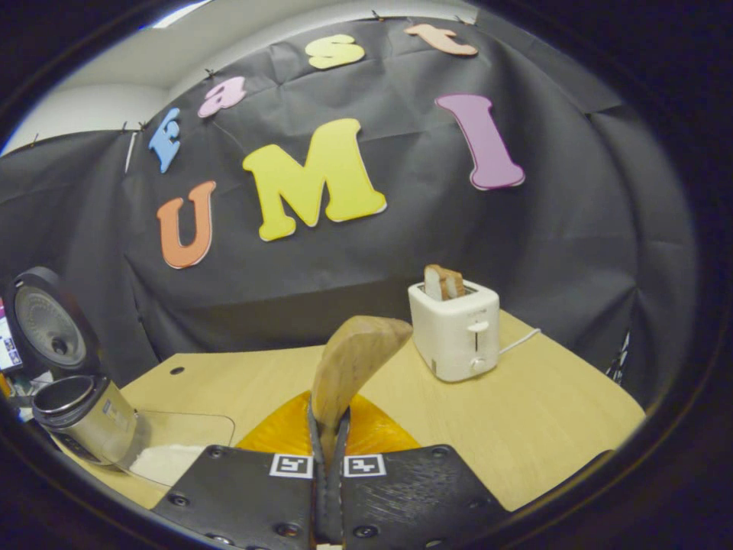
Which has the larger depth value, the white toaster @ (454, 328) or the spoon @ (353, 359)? white toaster
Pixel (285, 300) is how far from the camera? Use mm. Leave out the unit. 661
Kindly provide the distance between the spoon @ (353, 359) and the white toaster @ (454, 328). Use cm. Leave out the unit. 33.0
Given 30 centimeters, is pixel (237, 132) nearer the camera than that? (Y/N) N
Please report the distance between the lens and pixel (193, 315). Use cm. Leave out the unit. 72.9
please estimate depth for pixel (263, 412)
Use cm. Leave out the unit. 37.5
